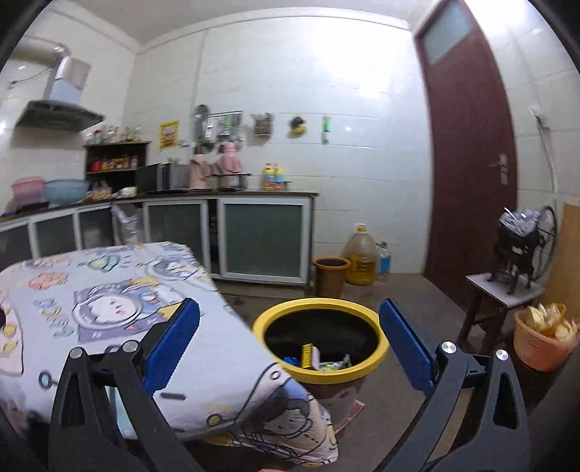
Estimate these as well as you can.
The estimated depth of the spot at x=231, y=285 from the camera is 1.6 meters.
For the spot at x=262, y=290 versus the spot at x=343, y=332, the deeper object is the spot at x=262, y=290.
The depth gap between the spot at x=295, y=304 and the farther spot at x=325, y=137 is 1.3 meters.
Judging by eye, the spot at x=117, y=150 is 1.9 meters from the camera.
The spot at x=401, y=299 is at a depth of 1.5 meters.
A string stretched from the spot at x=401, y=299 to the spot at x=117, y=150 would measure 3.2 meters.
